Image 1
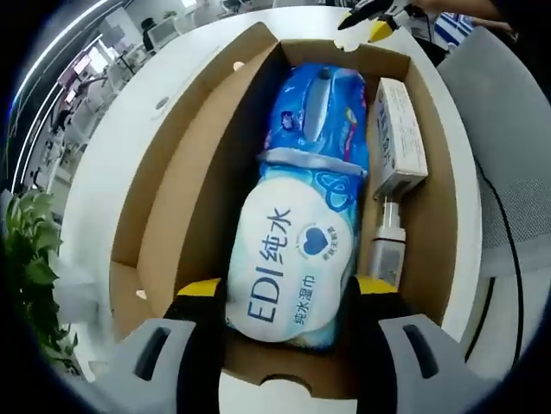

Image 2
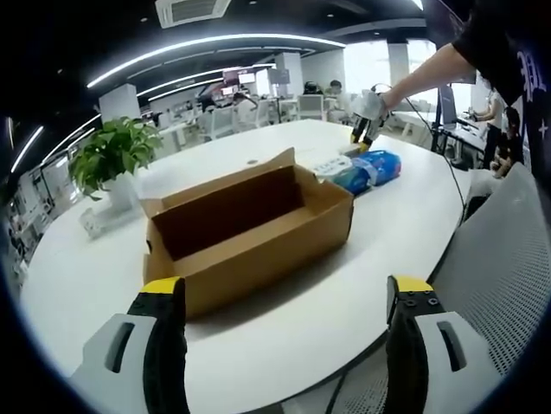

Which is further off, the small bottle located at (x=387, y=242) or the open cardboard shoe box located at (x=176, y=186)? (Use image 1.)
the open cardboard shoe box
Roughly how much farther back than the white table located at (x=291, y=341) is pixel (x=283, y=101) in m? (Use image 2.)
about 3.556 m
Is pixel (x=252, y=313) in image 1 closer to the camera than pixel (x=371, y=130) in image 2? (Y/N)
Y
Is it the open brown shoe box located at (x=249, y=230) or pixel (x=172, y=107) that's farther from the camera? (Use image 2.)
pixel (x=172, y=107)
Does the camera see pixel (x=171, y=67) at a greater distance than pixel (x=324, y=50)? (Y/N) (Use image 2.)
N
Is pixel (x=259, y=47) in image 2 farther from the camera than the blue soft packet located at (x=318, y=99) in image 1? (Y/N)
Y
